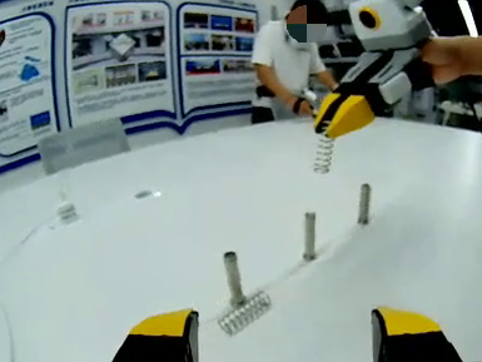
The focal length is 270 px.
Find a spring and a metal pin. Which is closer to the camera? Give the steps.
Spring: at (323, 157), depth: about 25.9 cm
Metal pin: at (309, 256), depth: about 29.9 cm
Depths: 25.9 < 29.9
Closer: spring
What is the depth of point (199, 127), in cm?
238.0
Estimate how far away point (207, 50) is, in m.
2.194
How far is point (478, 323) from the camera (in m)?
0.173
